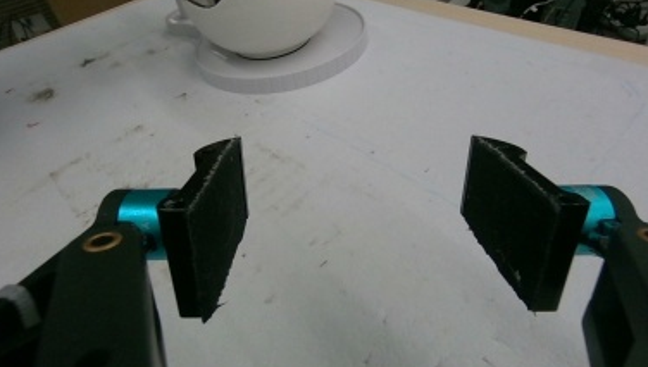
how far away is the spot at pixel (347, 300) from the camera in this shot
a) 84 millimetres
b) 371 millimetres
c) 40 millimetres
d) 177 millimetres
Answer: d
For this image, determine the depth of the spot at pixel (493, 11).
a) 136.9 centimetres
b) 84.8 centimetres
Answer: a
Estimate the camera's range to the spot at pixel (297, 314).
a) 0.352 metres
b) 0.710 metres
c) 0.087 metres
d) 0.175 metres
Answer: d
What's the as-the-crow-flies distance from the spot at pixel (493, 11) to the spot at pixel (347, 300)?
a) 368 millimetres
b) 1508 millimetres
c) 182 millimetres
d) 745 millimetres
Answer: b
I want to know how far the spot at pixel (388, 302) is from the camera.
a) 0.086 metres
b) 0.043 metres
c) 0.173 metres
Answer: c
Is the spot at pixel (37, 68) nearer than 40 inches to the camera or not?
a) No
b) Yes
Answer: b
